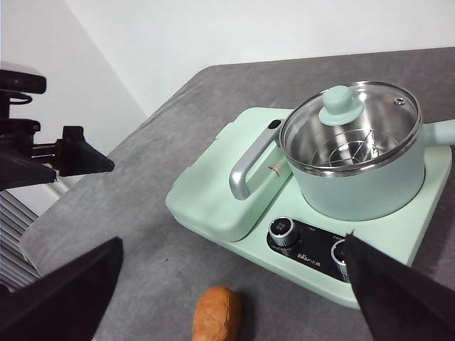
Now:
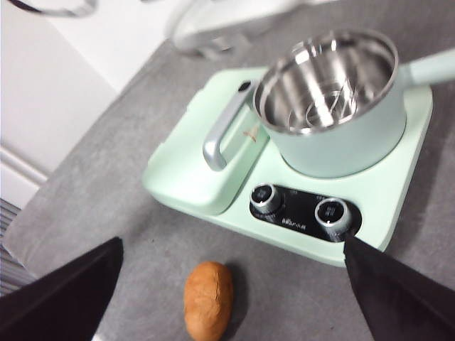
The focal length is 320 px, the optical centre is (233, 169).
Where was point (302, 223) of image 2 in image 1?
[317, 260]
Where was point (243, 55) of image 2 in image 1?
[273, 94]
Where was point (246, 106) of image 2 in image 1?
[274, 142]
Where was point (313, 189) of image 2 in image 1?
[330, 228]
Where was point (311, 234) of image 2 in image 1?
[325, 272]
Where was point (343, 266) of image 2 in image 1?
[353, 307]
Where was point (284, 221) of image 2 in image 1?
[299, 256]
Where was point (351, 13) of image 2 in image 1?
[379, 68]
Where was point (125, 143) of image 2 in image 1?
[150, 163]
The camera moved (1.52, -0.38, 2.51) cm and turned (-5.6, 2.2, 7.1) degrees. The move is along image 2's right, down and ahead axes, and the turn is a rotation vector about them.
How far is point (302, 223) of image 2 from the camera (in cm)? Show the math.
In image 1: (317, 260)
Lens distortion: small
Corrected for the turn = (317, 260) rotated by (5.6, -2.2, -7.1) degrees = (311, 216)
Disparity in x = 311 - 302 = 9 px, too small to triangulate
Depth by eye ≈ 35.3 cm
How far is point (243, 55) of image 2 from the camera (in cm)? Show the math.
In image 1: (273, 94)
Lens distortion: small
Corrected for the turn = (273, 94) rotated by (5.6, -2.2, -7.1) degrees = (250, 57)
Disparity in x = 250 - 243 = 7 px, too small to triangulate
Depth by eye ≈ 75.2 cm
